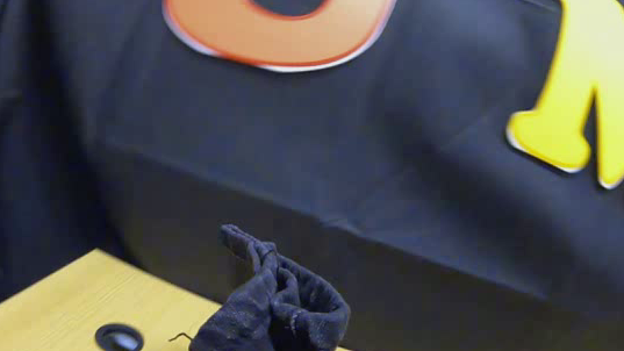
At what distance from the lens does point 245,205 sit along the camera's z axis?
0.36 metres

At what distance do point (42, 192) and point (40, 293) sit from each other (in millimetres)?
154

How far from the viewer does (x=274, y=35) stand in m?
0.33

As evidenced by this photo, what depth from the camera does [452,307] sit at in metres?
0.37

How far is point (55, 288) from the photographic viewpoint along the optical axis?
31.9 cm

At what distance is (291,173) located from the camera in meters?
0.35

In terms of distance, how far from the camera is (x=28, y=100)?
0.35 m

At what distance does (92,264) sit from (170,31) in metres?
0.32

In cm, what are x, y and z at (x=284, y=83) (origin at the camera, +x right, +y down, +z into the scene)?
(-2.5, -9.8, 33.6)

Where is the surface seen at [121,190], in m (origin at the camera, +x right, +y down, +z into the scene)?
(-0.212, 0.014, 0.375)

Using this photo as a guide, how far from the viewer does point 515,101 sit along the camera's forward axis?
323 mm

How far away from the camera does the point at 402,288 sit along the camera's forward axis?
370 millimetres

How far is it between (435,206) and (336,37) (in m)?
0.20

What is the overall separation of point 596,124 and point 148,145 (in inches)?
19.13
